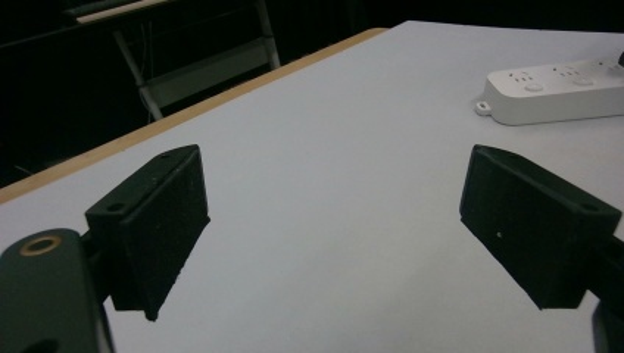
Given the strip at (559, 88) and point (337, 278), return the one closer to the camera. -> point (337, 278)
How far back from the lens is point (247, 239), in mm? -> 255
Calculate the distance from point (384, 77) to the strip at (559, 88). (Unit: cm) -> 22.6
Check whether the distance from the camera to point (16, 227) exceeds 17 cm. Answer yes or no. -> yes
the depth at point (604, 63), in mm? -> 318
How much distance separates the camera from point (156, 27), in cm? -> 174.2
